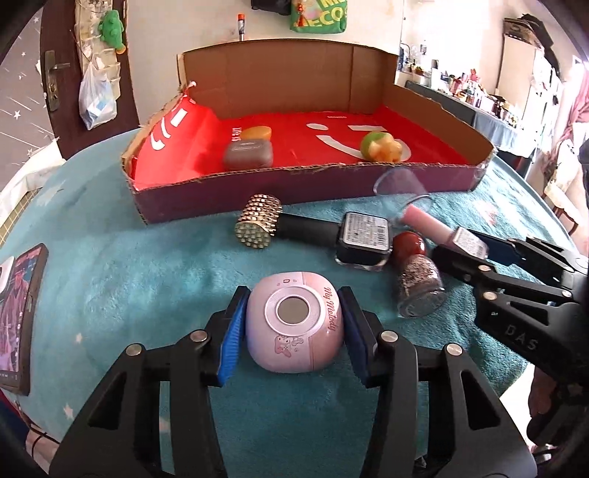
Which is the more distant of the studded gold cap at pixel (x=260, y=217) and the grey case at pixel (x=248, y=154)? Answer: The grey case.
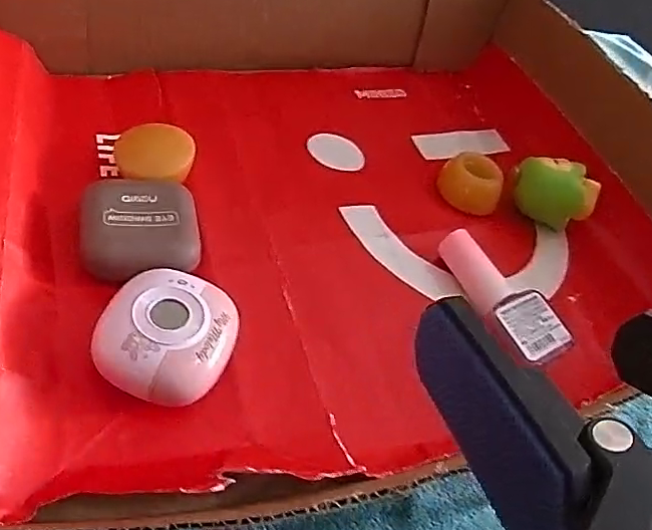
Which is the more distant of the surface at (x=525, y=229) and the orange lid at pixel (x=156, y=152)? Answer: The surface at (x=525, y=229).
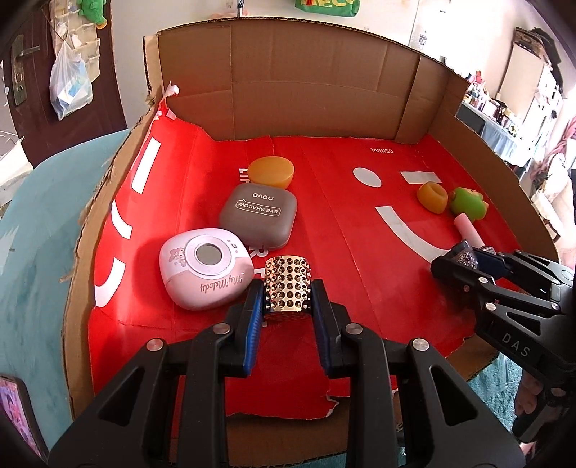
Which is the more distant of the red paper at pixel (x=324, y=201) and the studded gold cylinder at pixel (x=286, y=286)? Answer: The red paper.
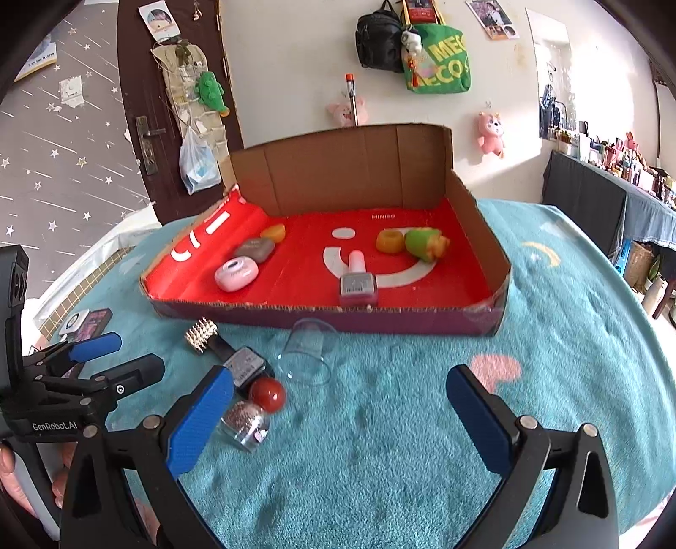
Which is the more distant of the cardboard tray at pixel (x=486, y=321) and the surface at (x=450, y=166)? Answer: The surface at (x=450, y=166).
